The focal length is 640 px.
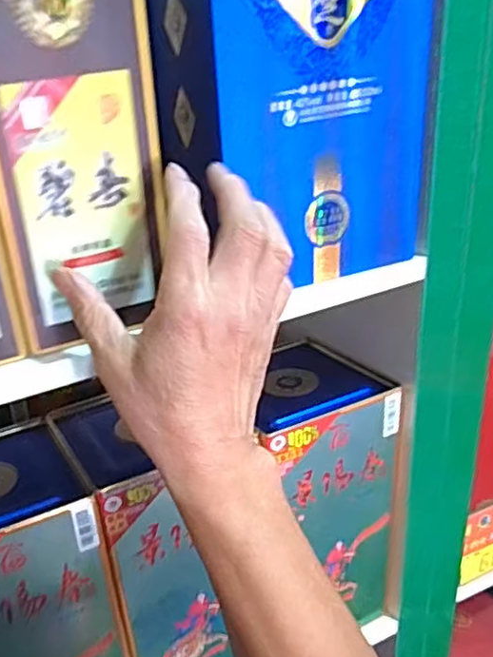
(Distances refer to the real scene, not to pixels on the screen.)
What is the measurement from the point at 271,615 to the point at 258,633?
0.014 m

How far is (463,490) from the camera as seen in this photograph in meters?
0.649

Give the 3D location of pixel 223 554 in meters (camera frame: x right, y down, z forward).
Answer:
(-0.013, 0.121, 0.327)

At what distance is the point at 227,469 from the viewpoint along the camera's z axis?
13.51 inches

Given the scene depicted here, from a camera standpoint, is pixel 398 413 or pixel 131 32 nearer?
pixel 131 32

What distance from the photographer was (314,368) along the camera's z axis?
24.39 inches

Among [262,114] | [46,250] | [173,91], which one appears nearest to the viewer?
[46,250]

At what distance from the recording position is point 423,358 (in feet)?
1.820

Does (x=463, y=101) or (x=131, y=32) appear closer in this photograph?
(x=131, y=32)

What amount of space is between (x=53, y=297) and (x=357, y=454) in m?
0.309

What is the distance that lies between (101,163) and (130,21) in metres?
0.074

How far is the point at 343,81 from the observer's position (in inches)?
17.41

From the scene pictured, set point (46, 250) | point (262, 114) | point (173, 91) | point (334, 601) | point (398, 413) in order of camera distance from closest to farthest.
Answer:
point (334, 601) → point (46, 250) → point (262, 114) → point (173, 91) → point (398, 413)

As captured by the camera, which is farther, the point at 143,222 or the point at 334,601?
the point at 143,222

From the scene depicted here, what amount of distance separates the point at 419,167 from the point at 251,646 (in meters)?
0.344

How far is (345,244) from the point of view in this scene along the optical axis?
0.484 metres

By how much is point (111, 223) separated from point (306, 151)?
0.140 m

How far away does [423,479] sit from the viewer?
2.006ft

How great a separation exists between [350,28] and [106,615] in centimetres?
44.9

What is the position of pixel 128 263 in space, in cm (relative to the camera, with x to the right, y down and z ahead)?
(-7.6, -3.9, 40.5)

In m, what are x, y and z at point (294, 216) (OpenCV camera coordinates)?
(0.030, -0.073, 0.454)

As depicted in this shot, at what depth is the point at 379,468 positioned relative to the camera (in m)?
0.587

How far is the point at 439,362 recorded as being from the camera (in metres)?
0.562
